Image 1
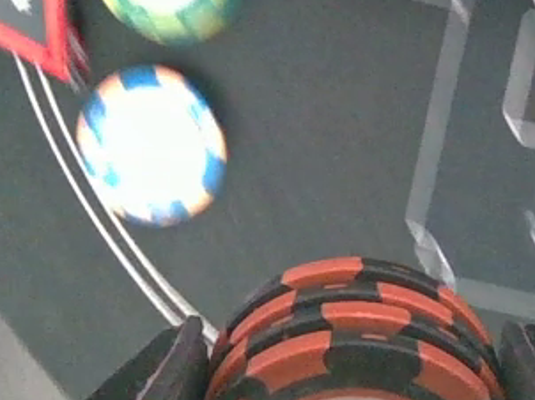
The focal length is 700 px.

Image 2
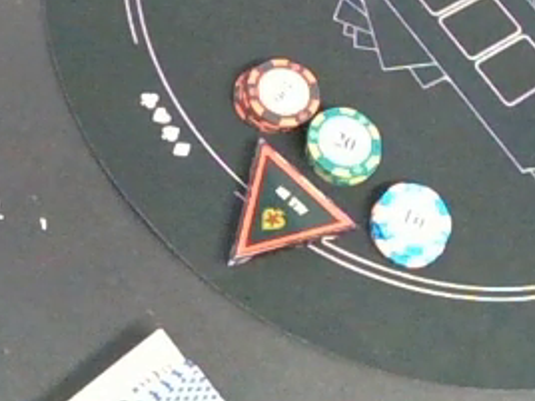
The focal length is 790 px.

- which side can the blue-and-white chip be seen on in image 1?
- left
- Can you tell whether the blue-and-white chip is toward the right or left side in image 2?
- right
